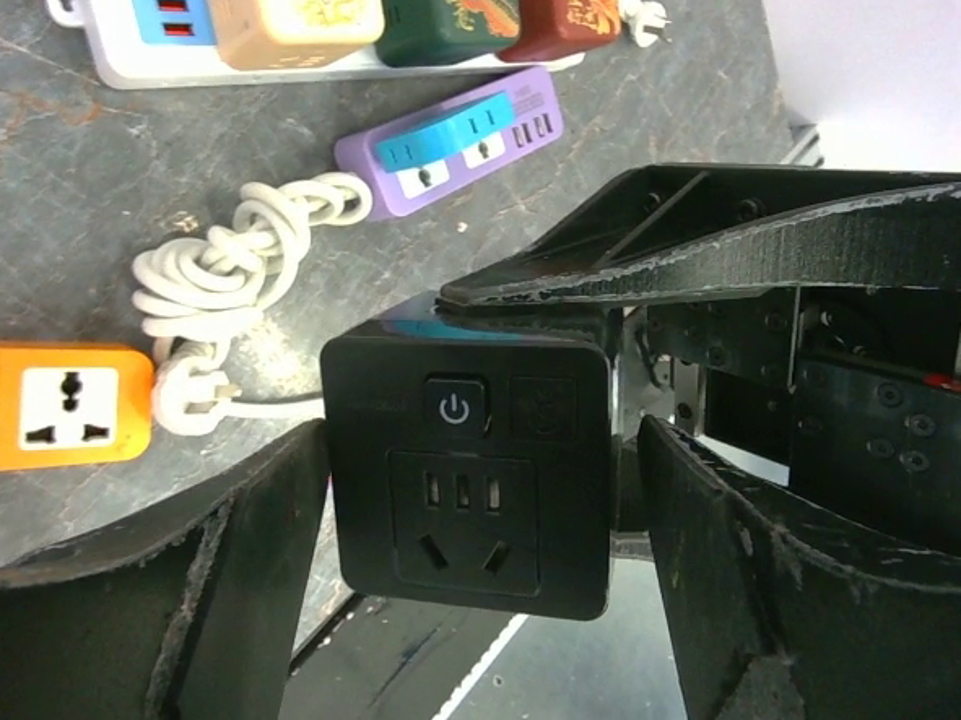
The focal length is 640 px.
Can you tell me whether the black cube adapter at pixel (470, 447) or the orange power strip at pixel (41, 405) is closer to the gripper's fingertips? The black cube adapter.
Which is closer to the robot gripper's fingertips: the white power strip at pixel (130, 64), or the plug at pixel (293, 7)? The plug.
